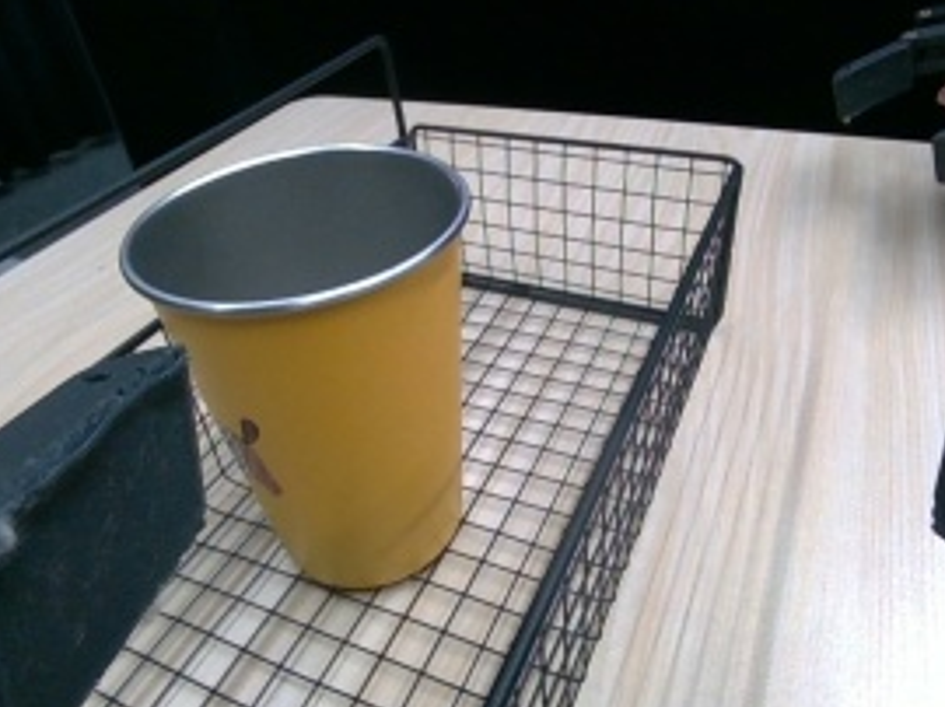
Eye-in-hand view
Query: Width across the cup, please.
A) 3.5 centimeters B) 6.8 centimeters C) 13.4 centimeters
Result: B
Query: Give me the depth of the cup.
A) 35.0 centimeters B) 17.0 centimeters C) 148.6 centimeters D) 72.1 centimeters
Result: B
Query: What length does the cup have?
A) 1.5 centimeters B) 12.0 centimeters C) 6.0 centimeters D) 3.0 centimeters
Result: B
